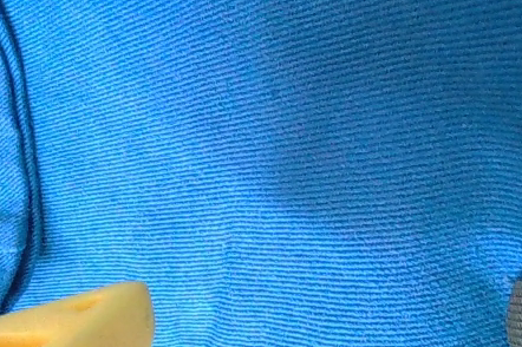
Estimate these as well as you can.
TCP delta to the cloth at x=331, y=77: Left: 0 cm; up: 4 cm; forward: 3 cm
